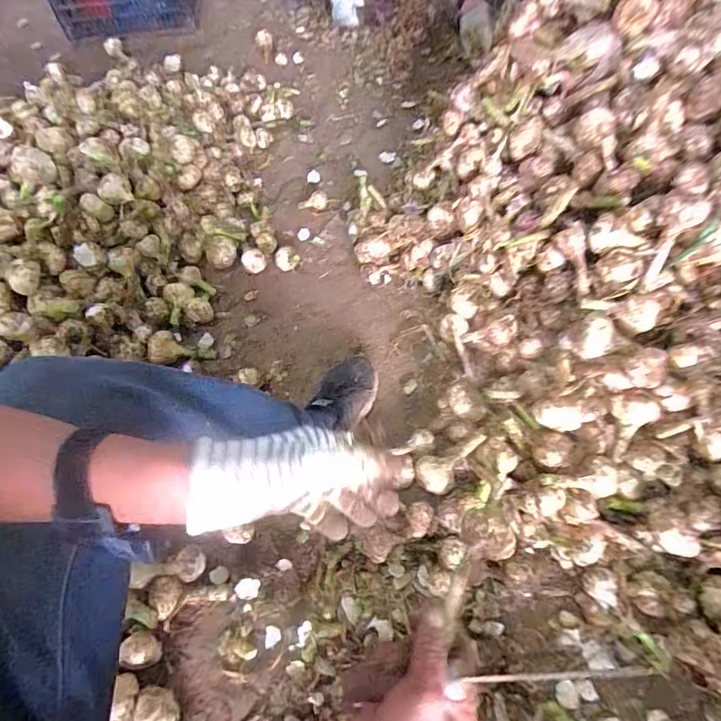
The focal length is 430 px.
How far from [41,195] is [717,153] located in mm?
1108

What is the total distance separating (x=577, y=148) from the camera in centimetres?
65.5

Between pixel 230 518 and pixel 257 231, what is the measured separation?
2.505 ft

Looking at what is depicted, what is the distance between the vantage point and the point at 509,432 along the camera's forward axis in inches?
25.99

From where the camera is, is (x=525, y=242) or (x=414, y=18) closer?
(x=525, y=242)

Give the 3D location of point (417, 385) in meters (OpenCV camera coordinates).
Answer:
(0.106, 0.047, 0.810)

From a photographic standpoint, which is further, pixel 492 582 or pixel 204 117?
pixel 204 117

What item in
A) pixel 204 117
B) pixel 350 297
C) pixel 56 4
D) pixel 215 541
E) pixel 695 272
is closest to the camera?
pixel 695 272

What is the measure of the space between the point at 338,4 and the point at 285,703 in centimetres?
165.7

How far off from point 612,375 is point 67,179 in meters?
1.004

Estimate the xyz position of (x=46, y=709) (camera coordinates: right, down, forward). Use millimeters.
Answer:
(-249, 277, 341)

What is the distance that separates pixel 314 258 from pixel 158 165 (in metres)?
0.362

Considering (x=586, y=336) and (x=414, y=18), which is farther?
(x=414, y=18)

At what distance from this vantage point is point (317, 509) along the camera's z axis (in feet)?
1.165

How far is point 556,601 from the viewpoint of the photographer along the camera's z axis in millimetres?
624

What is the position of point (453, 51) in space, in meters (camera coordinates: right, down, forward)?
(0.286, -0.954, 1.347)

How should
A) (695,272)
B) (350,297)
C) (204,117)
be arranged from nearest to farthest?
1. (695,272)
2. (350,297)
3. (204,117)

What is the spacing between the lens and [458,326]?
761mm

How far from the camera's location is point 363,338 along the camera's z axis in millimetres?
863

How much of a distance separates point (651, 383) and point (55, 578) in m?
0.690

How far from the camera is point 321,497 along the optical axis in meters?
0.356

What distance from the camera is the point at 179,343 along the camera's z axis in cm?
82.4

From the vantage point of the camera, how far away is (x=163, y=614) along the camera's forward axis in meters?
0.594
